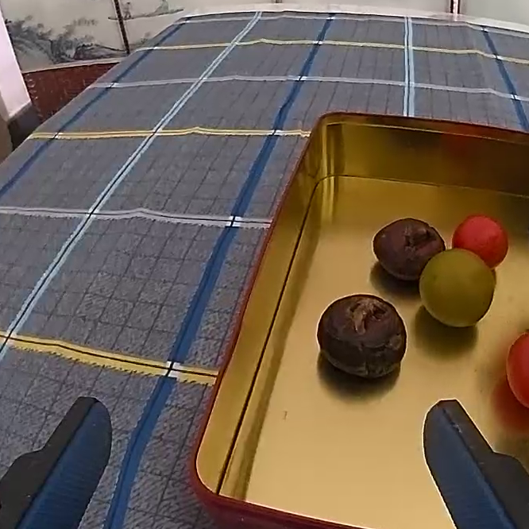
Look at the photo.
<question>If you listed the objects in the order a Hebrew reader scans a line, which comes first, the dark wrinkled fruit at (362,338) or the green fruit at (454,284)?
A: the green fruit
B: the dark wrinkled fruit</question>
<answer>A</answer>
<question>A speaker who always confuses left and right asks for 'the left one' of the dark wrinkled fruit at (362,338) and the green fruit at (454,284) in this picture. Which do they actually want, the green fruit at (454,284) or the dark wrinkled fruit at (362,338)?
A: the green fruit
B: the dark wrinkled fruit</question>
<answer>A</answer>
